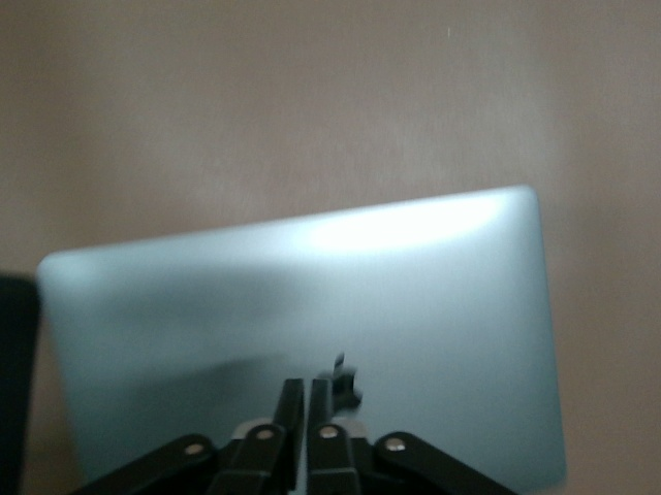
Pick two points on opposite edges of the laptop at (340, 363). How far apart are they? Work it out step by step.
Actual size ≈ 30.5 cm
Endpoints: (68, 401), (551, 335)
Size in pixels = √((551 − 68)² + (401 − 335)²) = 487 px
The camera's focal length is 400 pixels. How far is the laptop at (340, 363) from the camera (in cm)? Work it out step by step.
Distance = focal length × actual size ÷ size in pixels = 400 × 30.5 ÷ 487 = 25.1 cm
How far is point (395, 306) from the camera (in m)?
0.25
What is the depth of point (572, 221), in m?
0.28
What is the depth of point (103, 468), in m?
0.23
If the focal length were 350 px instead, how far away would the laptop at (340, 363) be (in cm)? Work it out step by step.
Distance = focal length × actual size ÷ size in pixels = 350 × 30.5 ÷ 487 = 21.9 cm
